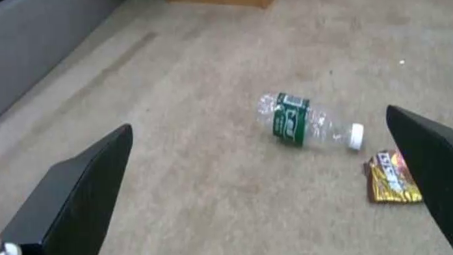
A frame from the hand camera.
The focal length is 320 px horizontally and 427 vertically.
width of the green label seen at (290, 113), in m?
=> 0.054 m
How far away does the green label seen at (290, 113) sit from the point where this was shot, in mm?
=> 535 mm
